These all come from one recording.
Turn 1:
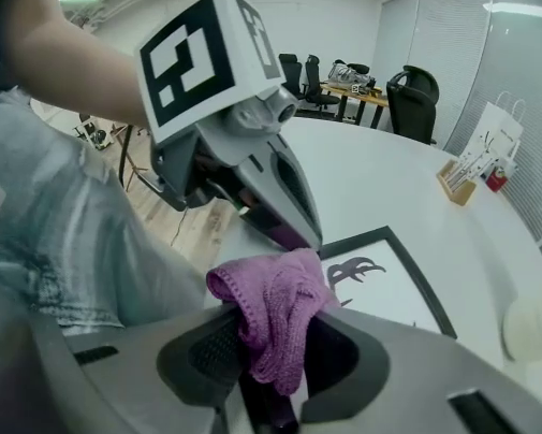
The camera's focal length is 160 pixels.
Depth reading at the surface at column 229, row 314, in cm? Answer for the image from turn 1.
8.0cm

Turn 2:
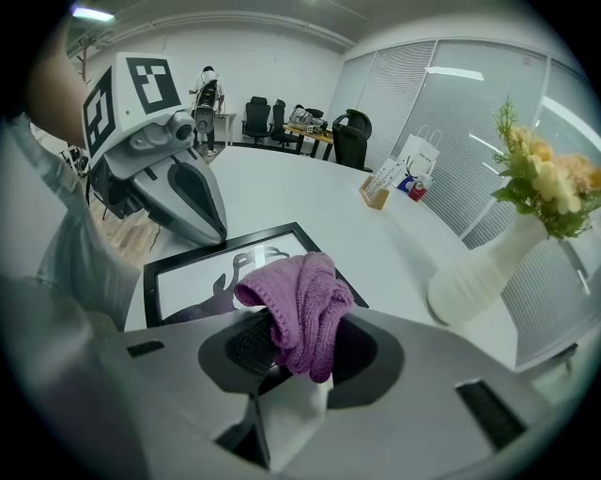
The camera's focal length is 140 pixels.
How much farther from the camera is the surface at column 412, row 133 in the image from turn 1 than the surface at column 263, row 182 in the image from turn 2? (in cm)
35.8cm

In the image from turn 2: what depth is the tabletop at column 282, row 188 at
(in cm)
30.6cm

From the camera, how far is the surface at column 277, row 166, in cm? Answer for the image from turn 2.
38.7cm

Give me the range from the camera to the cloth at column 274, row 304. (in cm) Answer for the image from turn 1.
8.1cm

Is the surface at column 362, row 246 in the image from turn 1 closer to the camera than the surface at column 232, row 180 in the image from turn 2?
Yes

